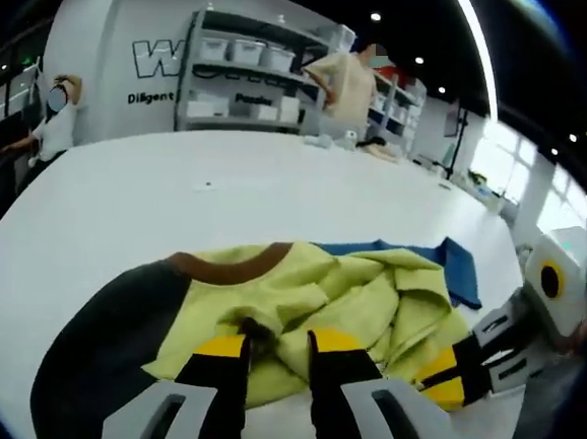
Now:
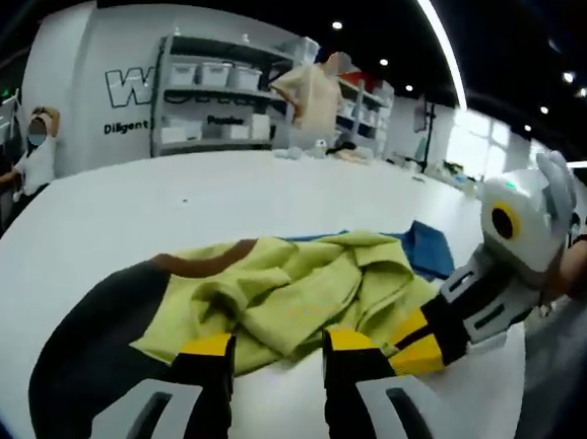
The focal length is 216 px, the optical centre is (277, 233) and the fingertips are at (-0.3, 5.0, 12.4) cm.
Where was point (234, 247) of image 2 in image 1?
[265, 251]
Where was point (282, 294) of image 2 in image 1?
[319, 319]
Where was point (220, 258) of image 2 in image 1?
[250, 263]
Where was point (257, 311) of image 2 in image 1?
[291, 337]
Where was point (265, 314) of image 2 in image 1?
[299, 340]
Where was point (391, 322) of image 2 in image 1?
[421, 357]
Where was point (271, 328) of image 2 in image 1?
[302, 354]
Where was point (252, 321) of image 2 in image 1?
[285, 349]
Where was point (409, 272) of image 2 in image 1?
[448, 305]
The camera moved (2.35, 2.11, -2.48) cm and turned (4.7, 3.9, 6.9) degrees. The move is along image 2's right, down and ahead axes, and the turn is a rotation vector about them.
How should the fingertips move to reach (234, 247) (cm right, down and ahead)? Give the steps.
In image 1: (265, 251)
Lens distortion: small
With the camera's turn undone = (265, 251) rotated by (-4.7, -3.9, -6.9) degrees = (253, 271)
Disparity in y = 271 - 247 = 24 px
Pixels from centre = 271 - 233 = 38 px
Depth = (focal length * move down - pixels from centre * move ahead) / disparity = (216 * 2.11 - 38 * (-2.48)) / 24 = (455.76 - (-94.24)) / 24 = 550 / 24 = 22.9 cm
Right of the camera: about -4.7 cm
Down from the camera: about 1.6 cm
From the fingertips = (right, down, depth) - fingertips = (-4.7, 1.6, 22.9) - (-0.3, 5.0, 12.4) = (-4.4, -3.4, 10.5) cm
Between the fingers? no
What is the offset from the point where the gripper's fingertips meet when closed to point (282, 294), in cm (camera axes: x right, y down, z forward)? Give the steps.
In image 1: (319, 319)
Lens distortion: too large to triangulate
Depth: about 16.7 cm
Right of the camera: about 0.4 cm
Down from the camera: about 4.9 cm
From the fingertips = (right, down, depth) - fingertips = (0.4, 4.9, 16.7) - (-0.3, 5.0, 12.4) = (0.7, -0.1, 4.3) cm
Between the fingers? no
